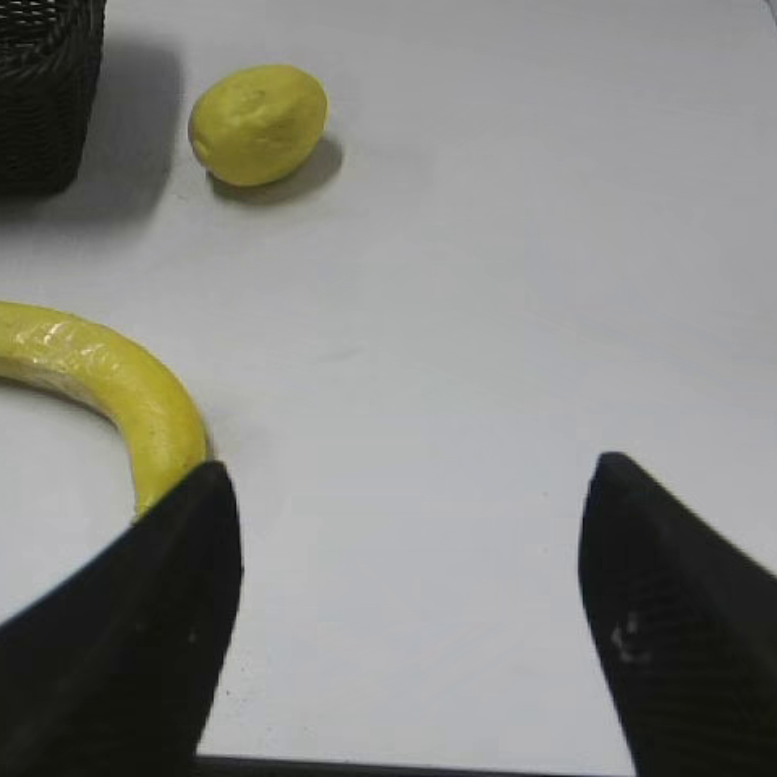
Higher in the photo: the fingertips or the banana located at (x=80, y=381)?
The banana located at (x=80, y=381) is higher in the photo.
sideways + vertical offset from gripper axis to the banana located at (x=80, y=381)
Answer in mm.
The sideways and vertical offset from the gripper's axis to the banana located at (x=80, y=381) is 152 millimeters to the left and 89 millimeters down.
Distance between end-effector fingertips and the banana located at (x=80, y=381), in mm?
Looks like 296 millimeters.
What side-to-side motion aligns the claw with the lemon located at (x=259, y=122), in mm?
For the lemon located at (x=259, y=122): 85 millimeters to the left.
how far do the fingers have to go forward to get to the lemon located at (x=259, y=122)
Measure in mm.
Around 387 millimeters to go.
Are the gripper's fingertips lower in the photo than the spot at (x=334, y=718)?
No.
